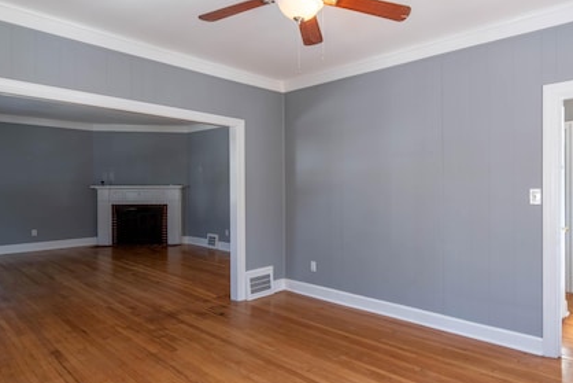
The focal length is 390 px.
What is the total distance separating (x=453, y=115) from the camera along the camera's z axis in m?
3.36

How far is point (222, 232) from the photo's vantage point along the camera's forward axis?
845 centimetres

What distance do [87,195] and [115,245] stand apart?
4.11 feet

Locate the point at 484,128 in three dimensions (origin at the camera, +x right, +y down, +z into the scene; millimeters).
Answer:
(1692, -538, 3142)

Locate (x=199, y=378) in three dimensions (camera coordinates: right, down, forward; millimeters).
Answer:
(-588, 1304, 2773)

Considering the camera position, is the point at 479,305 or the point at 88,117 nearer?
the point at 479,305

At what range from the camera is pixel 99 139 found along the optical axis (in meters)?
9.49

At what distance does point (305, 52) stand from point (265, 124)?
1180 millimetres

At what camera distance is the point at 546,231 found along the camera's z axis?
2.72 m

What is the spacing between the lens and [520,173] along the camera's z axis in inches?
114

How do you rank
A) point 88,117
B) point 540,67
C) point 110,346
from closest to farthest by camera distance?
1. point 540,67
2. point 110,346
3. point 88,117

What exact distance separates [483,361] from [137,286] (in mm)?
4401

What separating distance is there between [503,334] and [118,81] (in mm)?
3980

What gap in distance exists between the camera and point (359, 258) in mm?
4177

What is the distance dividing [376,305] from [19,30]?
150 inches

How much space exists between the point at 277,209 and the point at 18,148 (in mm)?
6310

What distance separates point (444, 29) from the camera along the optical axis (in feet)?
10.5

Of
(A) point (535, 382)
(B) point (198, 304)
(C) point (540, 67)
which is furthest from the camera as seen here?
(B) point (198, 304)

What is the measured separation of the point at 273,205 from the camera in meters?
4.98

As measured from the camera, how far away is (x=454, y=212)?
10.9ft

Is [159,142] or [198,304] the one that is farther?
[159,142]

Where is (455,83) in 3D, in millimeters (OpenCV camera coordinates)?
(1516, -964, 3347)

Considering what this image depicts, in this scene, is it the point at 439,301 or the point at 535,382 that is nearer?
the point at 535,382
